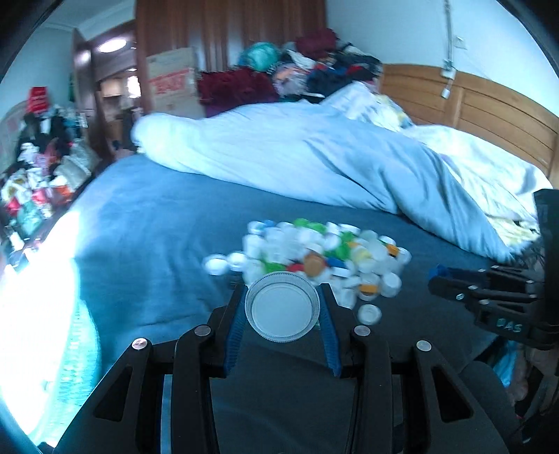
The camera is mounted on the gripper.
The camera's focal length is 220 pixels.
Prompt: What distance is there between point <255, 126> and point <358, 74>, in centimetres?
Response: I get 95.6 cm.

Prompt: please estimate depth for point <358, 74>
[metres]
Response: Around 1.136 m.

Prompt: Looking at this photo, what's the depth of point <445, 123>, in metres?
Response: Point <445, 123> sits about 0.795 m away.

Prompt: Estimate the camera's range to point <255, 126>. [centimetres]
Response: Estimated at 91.4 cm.

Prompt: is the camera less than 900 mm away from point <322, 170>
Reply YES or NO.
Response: YES

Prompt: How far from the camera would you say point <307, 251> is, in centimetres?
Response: I'd say 32.0 cm.

